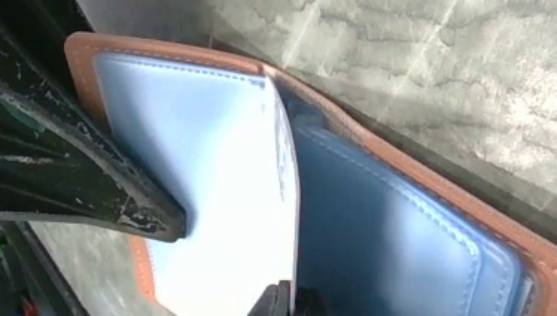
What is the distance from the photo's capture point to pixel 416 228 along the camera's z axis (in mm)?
117

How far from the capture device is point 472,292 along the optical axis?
0.353ft

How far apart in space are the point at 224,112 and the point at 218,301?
0.066 m

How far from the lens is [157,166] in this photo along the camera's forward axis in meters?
0.191

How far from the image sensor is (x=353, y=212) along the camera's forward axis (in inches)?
5.15

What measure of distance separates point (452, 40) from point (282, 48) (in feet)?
0.168

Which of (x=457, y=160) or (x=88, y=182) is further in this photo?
(x=88, y=182)

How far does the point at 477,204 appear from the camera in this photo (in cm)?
11.0

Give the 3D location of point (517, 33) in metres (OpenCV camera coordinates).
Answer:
(0.037, -0.019, 0.101)

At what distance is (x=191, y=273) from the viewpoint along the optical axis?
0.208 m

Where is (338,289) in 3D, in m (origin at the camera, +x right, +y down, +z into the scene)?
(0.013, 0.029, 0.139)

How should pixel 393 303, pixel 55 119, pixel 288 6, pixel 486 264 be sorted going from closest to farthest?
pixel 486 264, pixel 393 303, pixel 288 6, pixel 55 119

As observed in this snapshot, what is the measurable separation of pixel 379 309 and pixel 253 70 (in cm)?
6.3

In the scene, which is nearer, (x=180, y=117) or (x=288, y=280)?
(x=288, y=280)

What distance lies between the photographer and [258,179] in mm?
167

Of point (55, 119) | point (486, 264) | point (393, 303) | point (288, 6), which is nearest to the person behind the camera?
point (486, 264)

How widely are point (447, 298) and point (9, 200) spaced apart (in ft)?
0.457

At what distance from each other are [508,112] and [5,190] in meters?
0.151

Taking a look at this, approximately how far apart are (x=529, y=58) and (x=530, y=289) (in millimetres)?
36

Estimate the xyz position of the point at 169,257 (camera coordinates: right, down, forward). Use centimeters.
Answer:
(-3.6, 3.3, 21.6)

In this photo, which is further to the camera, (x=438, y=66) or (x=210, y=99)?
(x=210, y=99)

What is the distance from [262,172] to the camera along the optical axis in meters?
0.164

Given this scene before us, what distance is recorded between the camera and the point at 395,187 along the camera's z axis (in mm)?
120
